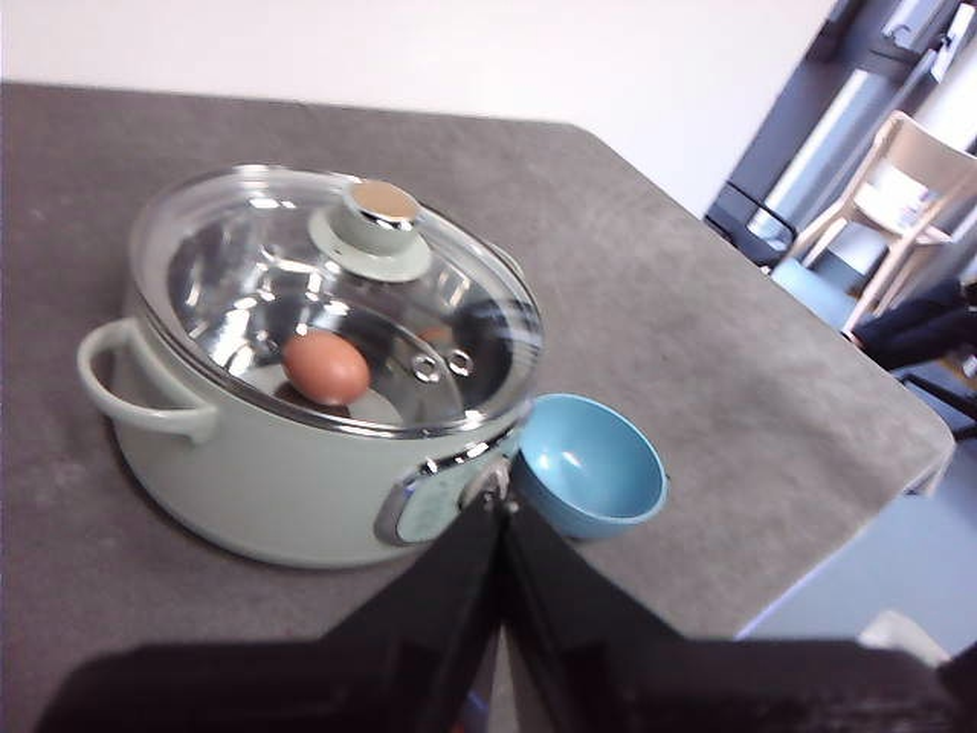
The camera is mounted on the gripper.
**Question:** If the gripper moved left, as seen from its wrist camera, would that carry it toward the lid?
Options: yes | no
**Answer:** yes

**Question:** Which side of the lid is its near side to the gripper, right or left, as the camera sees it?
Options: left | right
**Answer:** right

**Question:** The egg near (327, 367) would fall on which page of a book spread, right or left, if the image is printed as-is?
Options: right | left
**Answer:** left

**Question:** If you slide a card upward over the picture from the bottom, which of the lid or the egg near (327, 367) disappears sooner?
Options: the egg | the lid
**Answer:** the egg

